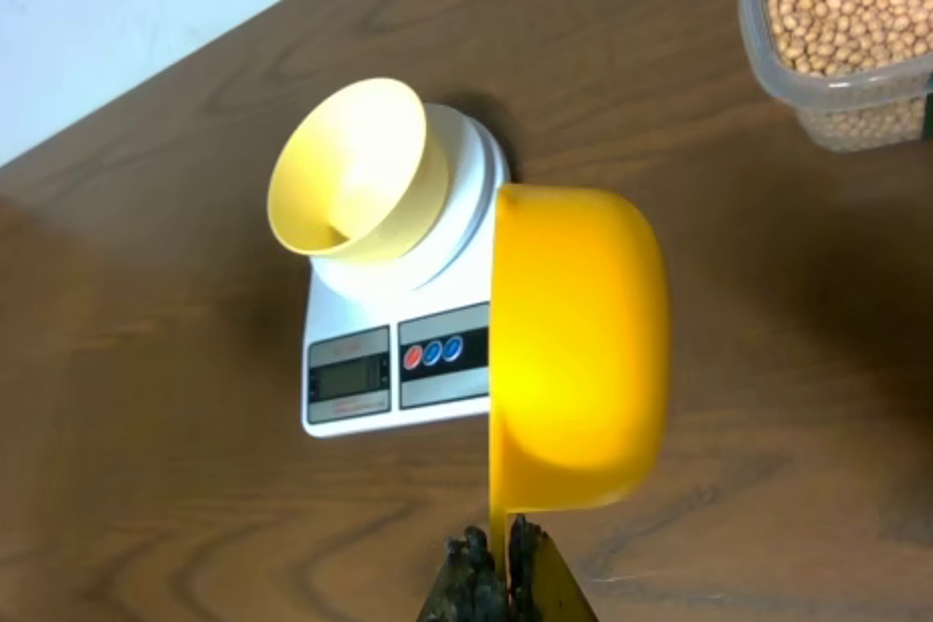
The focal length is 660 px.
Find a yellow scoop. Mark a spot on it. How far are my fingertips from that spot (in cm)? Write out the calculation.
Where the fingertips would meet: at (482, 601), depth ≈ 9.5 cm
Yellow scoop: at (578, 273), depth ≈ 9.8 cm
Ahead = object depth − fingertip depth = 9.8 − 9.5 = 0.3 cm
Right of the fingertips ≈ 1.4 cm
Down from the fingertips ≈ -4.8 cm
Total distance = √(ahead² + right² + down²) = √(0.3² + 1.4² + (-4.8)²) = 5.0 cm
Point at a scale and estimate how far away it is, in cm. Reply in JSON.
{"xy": [398, 312], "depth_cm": 41.1}
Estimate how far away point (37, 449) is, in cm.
60.8
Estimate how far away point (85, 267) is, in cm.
68.2
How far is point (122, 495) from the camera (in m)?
0.521
